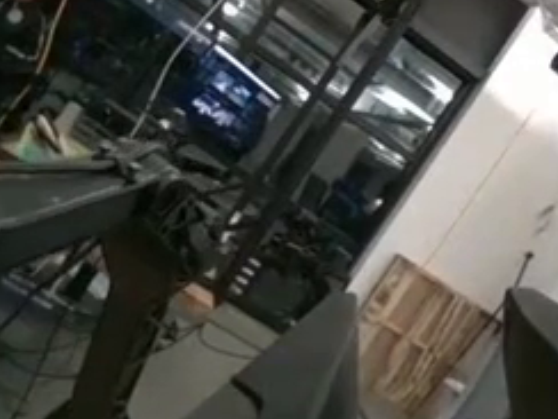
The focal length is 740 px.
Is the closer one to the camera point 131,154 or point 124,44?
point 131,154

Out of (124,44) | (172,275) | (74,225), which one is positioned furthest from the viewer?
(124,44)

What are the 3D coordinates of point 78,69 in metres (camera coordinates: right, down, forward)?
(-1.189, -0.844, 4.635)

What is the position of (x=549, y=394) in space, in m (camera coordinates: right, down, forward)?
(0.031, 0.021, 0.082)

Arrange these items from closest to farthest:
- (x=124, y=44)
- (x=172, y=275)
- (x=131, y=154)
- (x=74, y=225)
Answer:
(x=74, y=225)
(x=131, y=154)
(x=172, y=275)
(x=124, y=44)

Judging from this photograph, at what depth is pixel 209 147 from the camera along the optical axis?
11.788 ft

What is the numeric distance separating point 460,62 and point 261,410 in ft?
17.550

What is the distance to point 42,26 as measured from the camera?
4.530 meters

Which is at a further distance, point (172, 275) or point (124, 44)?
point (124, 44)

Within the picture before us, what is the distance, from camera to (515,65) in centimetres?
515.0

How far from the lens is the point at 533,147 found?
5192mm

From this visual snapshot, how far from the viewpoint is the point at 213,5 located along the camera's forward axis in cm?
472.4

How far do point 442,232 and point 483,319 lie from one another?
69.9 centimetres

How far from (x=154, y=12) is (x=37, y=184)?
14.675ft

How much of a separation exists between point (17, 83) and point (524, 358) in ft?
14.864

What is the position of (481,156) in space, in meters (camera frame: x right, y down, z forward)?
(1.453, -0.375, 5.167)

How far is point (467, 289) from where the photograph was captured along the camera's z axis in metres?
5.223

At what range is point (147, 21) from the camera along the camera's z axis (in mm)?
4662

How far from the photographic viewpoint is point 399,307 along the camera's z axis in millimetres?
5215

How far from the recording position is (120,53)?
4.647m

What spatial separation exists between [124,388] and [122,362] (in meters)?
0.032

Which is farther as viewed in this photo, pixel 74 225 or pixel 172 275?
pixel 172 275
